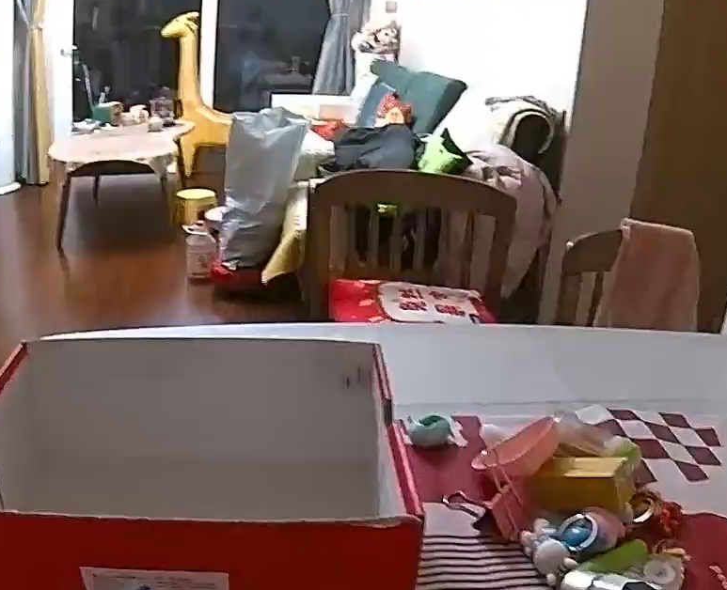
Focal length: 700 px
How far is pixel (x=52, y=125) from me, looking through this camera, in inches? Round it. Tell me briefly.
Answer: Pixel (x=52, y=125) is at a depth of 181 in.
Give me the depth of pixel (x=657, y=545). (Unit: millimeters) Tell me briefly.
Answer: Looking through the camera, pixel (x=657, y=545) is about 480 mm away.
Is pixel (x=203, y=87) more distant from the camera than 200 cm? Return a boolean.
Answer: true
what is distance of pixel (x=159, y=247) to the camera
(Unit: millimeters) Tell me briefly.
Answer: In camera coordinates, pixel (x=159, y=247) has a depth of 3379 mm.
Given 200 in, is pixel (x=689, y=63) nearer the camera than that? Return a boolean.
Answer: true
